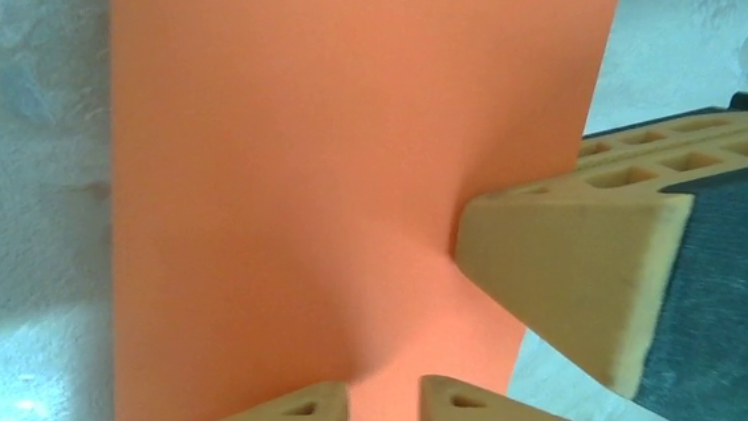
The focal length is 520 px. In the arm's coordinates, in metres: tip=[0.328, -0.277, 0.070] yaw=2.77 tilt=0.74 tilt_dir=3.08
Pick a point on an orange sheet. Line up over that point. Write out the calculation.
Orange sheet: at (341, 67)
Going straight down, the gripper lands at: (332, 366)
Gap right in the picture ≈ -0.001 m
Gap up in the picture ≈ 0.059 m
Picture right, in the arm's axes = (cos(yaw), sin(yaw)) = (cos(2.77), sin(2.77)) = (-0.932, 0.363)
Picture up, in the arm's axes = (-sin(yaw), cos(yaw)) = (-0.363, -0.932)
Move = gap right * picture right + gap up * picture up = -0.001 * (-0.932, 0.363) + 0.059 * (-0.363, -0.932) = (-0.020, -0.055) m
Target = tip + move = (0.328, -0.277) + (-0.020, -0.055) = (0.308, -0.332) m
Length of the move = sqrt((-0.020)^2 + (-0.055)^2) = 0.059 m
Lined up before the move (within 0.02 m)? 0.059 >= 0.02, so no
